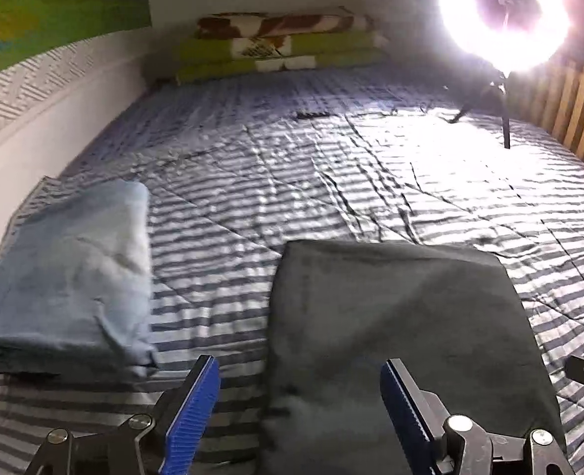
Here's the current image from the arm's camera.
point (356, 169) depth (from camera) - 46 cm
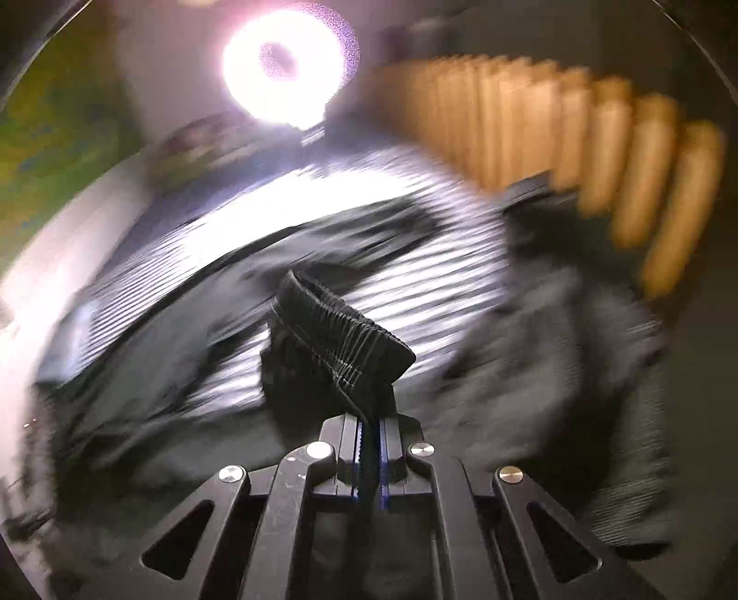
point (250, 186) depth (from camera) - 81 cm
